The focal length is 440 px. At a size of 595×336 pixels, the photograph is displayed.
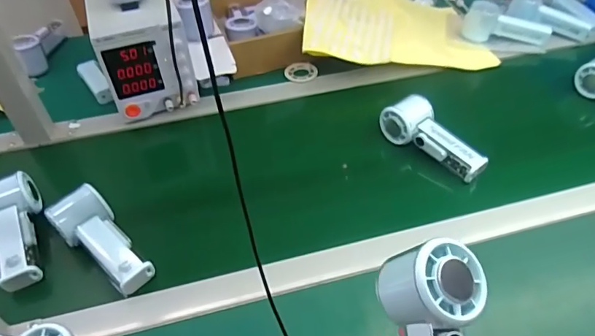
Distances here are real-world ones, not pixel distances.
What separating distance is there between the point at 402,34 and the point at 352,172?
0.308 meters

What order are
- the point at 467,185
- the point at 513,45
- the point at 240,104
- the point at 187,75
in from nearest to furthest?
the point at 467,185
the point at 187,75
the point at 240,104
the point at 513,45

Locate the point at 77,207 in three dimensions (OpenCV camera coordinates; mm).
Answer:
(-264, 47, 526)

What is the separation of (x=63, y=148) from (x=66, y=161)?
2.2 cm

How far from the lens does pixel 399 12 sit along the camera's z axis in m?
0.847

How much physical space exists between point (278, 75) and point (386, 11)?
0.819ft

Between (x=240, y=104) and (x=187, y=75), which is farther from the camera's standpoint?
(x=240, y=104)

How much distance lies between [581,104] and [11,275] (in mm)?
887

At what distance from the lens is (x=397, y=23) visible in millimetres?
811

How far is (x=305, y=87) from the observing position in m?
0.768

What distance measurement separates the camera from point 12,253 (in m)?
0.506

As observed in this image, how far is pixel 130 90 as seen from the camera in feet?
2.169

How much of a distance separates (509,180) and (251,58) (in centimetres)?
59.1

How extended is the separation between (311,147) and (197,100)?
0.313 meters

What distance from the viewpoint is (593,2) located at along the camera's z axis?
0.870 metres

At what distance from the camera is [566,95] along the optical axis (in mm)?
780

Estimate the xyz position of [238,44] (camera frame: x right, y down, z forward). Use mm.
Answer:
(-103, -213, 760)

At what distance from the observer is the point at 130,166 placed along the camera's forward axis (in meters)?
0.754

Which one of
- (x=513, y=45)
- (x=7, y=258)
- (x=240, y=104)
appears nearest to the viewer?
(x=7, y=258)

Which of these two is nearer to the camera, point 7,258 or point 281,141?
point 7,258

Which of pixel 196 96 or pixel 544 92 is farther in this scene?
pixel 544 92

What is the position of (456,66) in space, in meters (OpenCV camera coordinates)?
(0.283, -0.180, 0.783)

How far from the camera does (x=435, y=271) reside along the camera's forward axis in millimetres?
291
